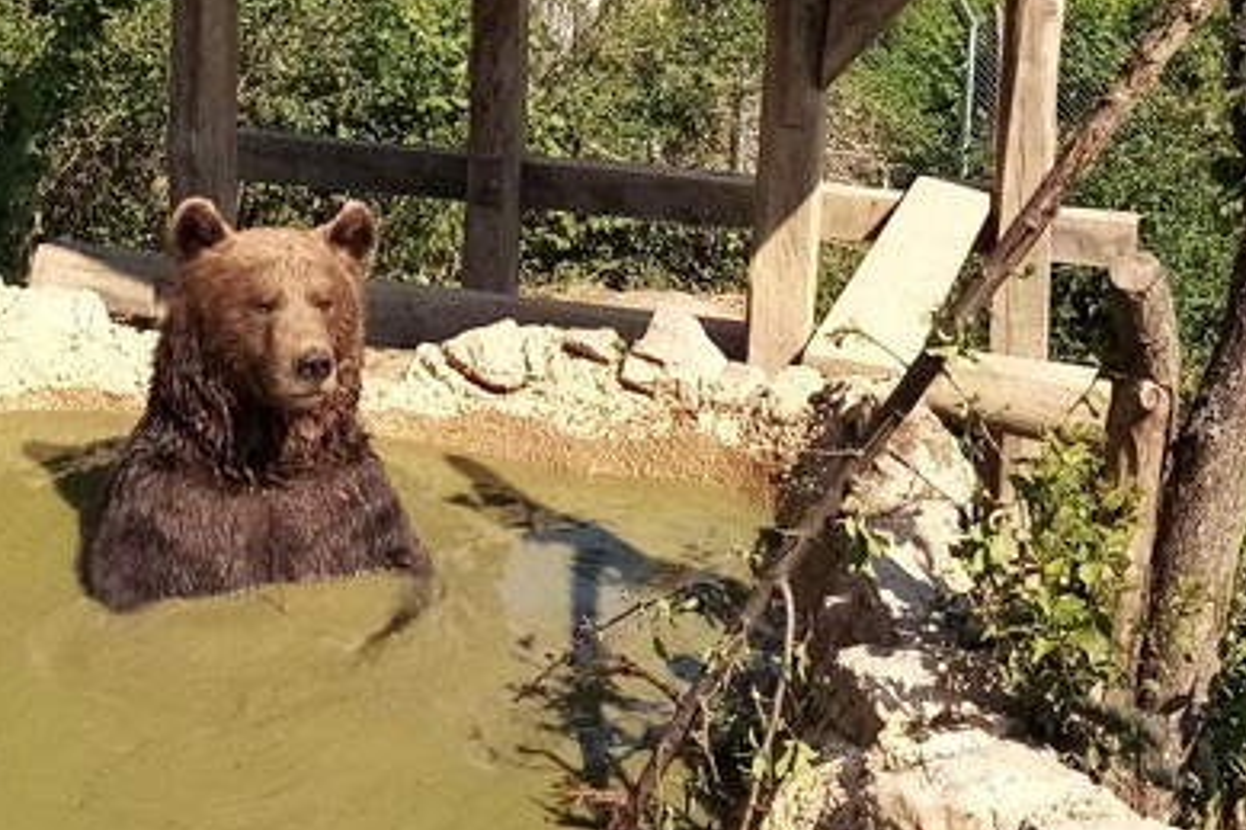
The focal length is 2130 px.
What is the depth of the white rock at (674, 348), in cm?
726.6
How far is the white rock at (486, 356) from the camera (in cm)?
740.2
